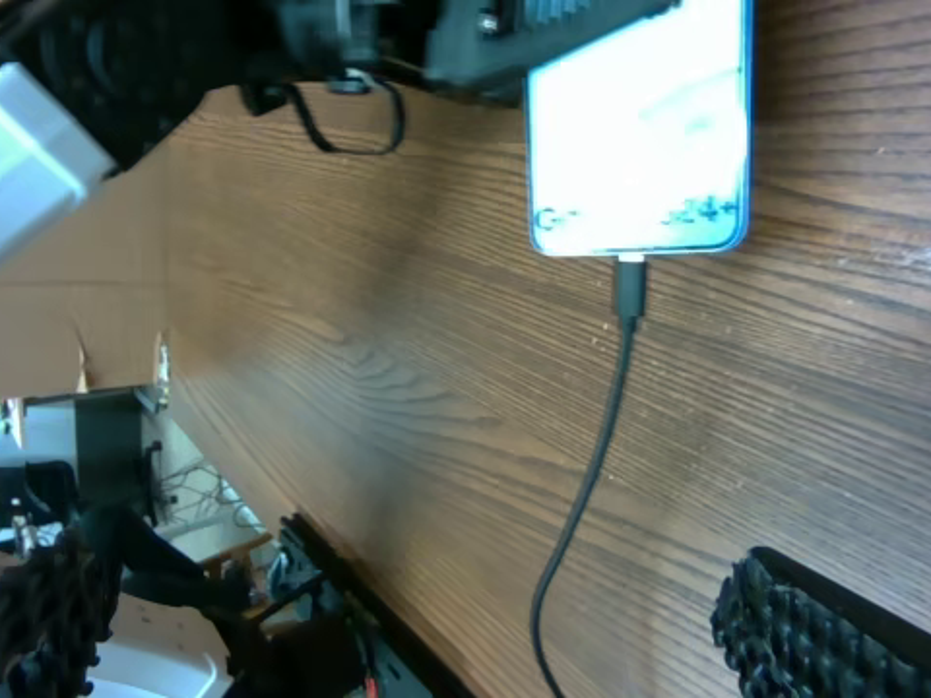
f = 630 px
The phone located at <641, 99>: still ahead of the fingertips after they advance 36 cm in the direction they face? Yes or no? no
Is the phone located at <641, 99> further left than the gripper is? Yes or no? no
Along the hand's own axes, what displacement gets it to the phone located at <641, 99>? right by 7.7 cm, up by 5.8 cm and forward by 17.8 cm
